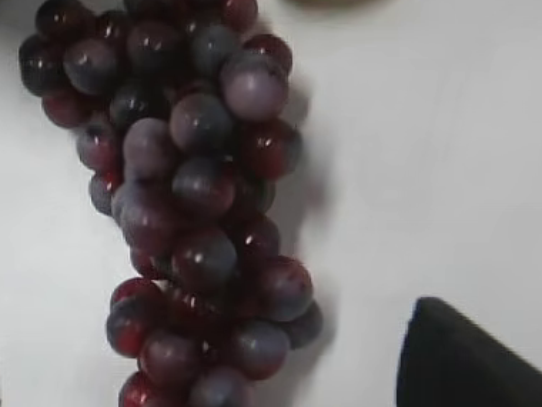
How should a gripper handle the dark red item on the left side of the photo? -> It should be held gently around the middle of the bunch, without squeezing hard.
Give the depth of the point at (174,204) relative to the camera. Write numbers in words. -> Eight inches
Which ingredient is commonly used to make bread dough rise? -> Yeast
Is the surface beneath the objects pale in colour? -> Yes, it is pale.
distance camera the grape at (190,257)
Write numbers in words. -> Eight inches
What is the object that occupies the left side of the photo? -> A bunch of grapes
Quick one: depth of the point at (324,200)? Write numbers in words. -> Nine inches
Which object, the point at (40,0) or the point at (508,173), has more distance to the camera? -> The point at (40,0)
